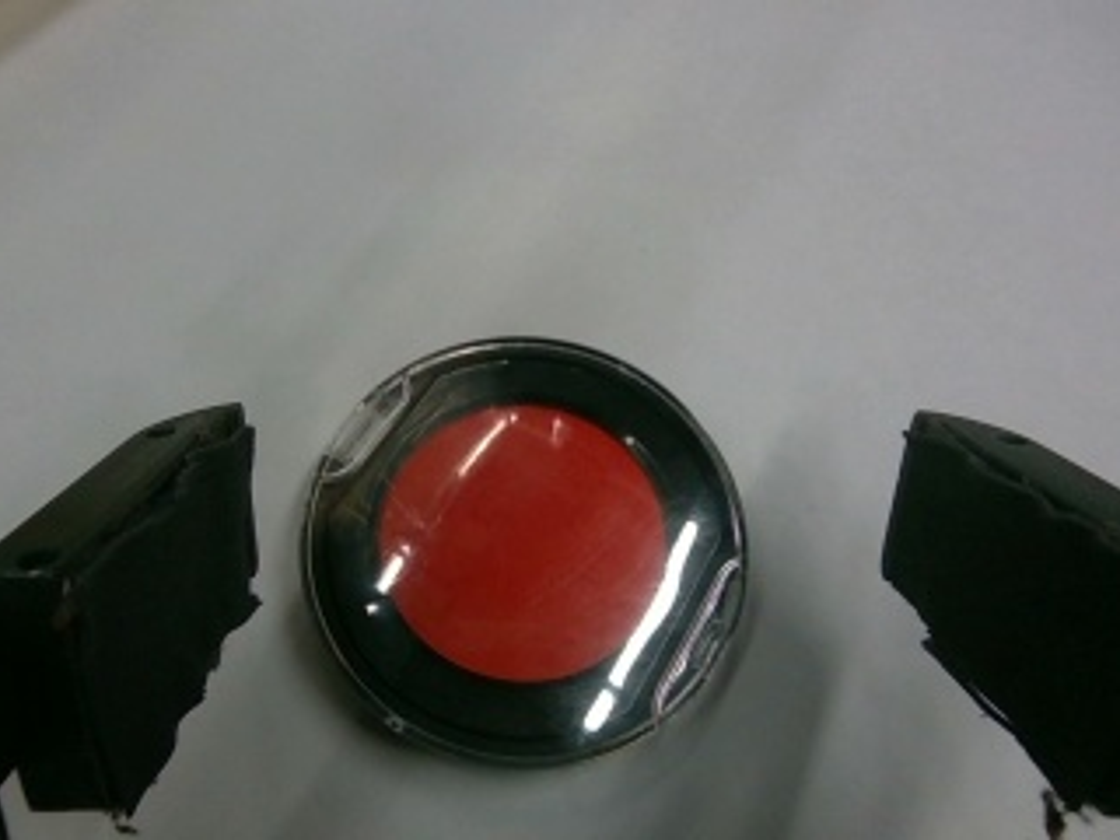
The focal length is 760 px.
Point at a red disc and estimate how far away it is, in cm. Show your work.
Pixel: (523, 516)
Edges: (379, 544), (663, 544)
Size in the image = 663 - 379 = 284 px
True size ≈ 4.0 cm
Depth = focal length × true size / size in the image = 760 × 4.0 / 284 = 10.7 cm
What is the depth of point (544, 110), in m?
0.154
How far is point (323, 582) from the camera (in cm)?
10.2
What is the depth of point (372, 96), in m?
0.155
